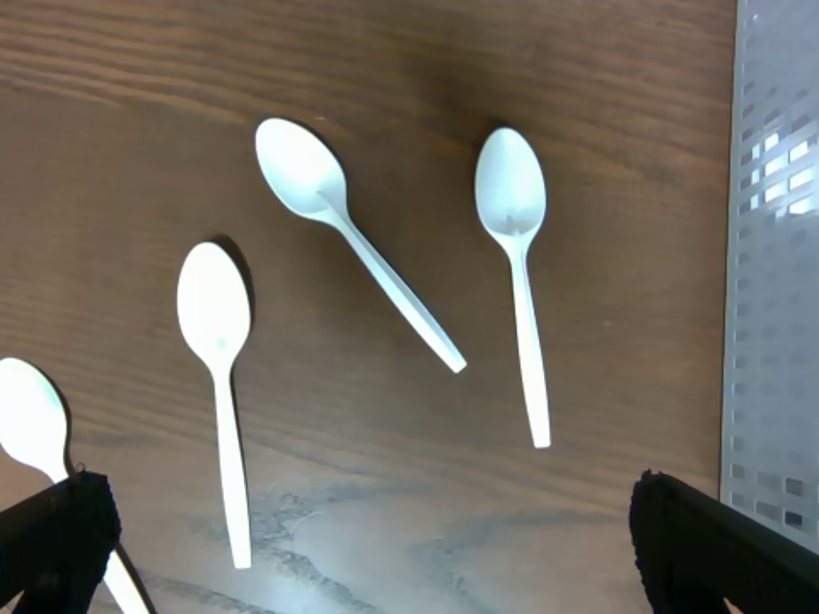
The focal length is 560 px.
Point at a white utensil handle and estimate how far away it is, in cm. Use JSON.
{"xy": [534, 382], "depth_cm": 29.3}
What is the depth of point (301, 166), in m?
0.300
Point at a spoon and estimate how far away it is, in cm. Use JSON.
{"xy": [299, 164], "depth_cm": 30.0}
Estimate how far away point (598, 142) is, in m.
0.311
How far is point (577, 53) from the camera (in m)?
0.318
